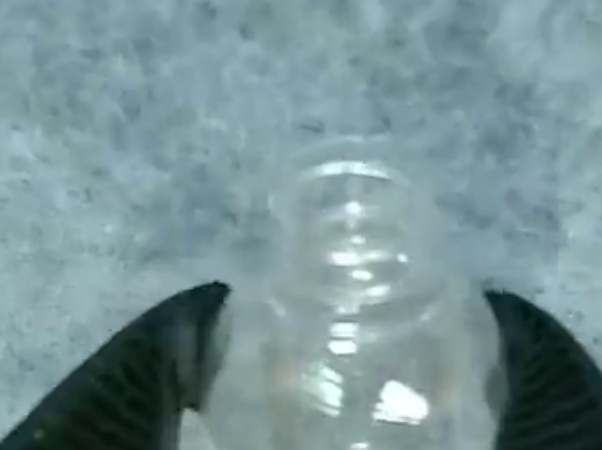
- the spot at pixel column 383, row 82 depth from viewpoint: 0.10 m.
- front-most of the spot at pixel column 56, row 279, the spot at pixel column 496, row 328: The spot at pixel column 496, row 328.
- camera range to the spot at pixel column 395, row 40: 0.10 m.
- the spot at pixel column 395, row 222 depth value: 0.11 m.
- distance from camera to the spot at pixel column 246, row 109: 0.11 m.
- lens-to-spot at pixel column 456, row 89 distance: 0.10 m.
